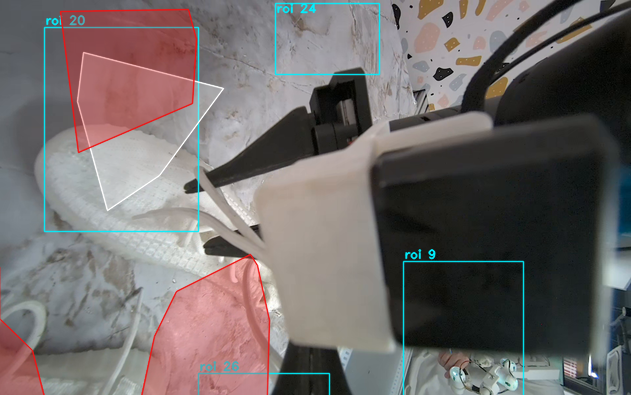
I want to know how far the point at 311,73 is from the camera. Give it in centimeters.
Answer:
31
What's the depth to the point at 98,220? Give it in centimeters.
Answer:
15
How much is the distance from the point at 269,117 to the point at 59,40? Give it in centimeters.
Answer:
17
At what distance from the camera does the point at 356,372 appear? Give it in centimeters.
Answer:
49
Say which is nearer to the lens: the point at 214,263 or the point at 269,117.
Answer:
point at 214,263
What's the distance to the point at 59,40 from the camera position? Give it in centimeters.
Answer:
15
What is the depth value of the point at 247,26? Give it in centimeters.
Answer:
24
